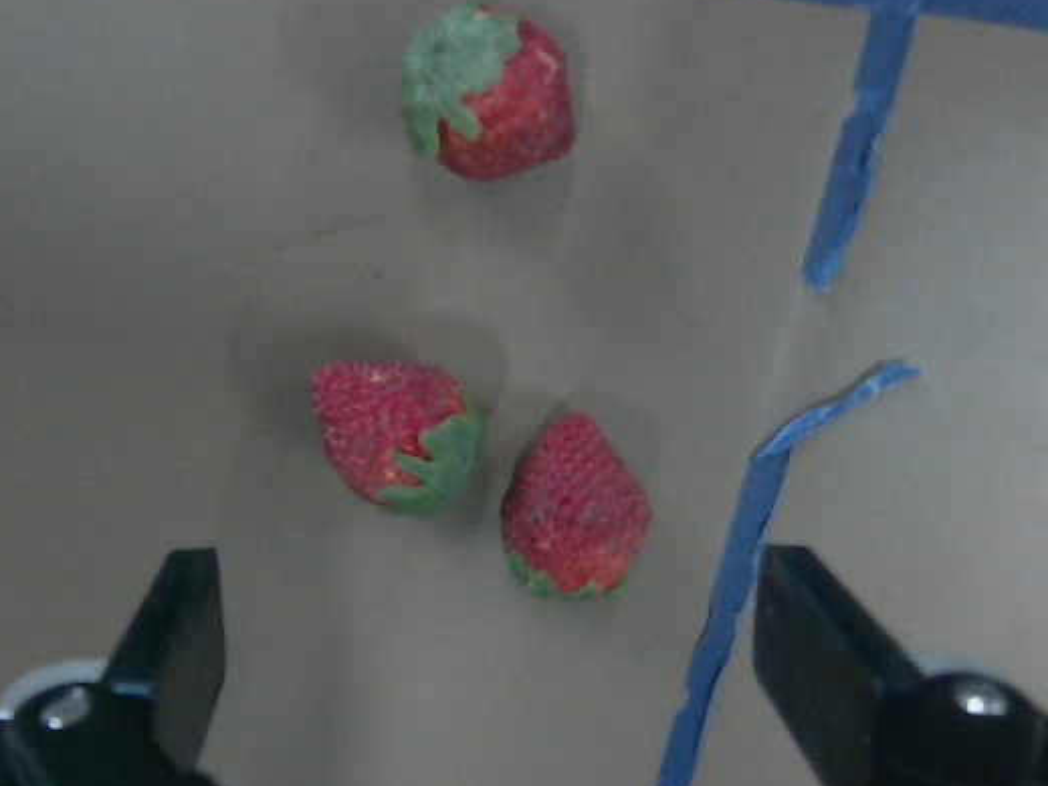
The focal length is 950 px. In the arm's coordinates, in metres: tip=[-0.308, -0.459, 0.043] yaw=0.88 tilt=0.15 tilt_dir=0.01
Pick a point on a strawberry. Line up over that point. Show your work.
Strawberry: pixel (485, 81)
Going straight down, the gripper lands at: (463, 499)
Error right in the image ≈ 0.004 m
Error up in the image ≈ 0.080 m
Image right, in the arm's axes = (cos(yaw), sin(yaw)) = (cos(0.88), sin(0.88)) = (0.637, 0.771)
Image up, in the arm's axes = (-sin(yaw), cos(yaw)) = (-0.771, 0.637)
Move = error right × image right + error up × image up = 0.004 × (0.637, 0.771) + 0.080 × (-0.771, 0.637) = (-0.059, 0.054) m
New position = tip + move = (-0.308, -0.459) + (-0.059, 0.054) = (-0.367, -0.405) m
Length of the move = √((-0.059)² + 0.054²) = 0.080 m
Lined up before moving (within 0.02 m)? 0.080 ≥ 0.02, so no
